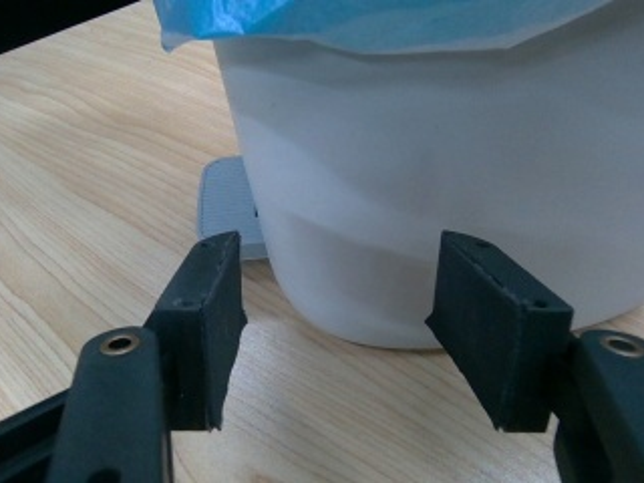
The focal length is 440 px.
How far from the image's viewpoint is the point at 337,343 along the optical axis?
18.6 cm

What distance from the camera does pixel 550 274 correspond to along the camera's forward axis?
0.140 m

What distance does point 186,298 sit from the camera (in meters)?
0.074

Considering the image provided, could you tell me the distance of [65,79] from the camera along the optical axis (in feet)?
1.311

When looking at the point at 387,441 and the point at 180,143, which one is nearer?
the point at 387,441

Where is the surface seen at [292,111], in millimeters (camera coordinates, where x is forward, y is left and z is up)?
(112, 8, 33)

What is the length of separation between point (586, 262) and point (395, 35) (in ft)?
0.322

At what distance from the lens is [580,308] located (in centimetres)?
16.8

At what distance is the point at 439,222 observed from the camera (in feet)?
0.401

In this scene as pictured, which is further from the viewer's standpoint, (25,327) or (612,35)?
(25,327)

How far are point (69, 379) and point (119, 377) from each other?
5.93 inches

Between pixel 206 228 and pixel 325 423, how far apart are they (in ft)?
0.325

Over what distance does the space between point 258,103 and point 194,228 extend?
0.141 meters

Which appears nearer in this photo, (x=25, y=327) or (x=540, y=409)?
(x=540, y=409)

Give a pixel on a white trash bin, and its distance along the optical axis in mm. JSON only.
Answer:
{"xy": [479, 202], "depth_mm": 123}

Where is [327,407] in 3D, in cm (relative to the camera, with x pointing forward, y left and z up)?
(16.7, -0.2, -6.3)

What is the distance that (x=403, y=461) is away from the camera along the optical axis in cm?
15.2

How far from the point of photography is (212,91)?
0.358 meters
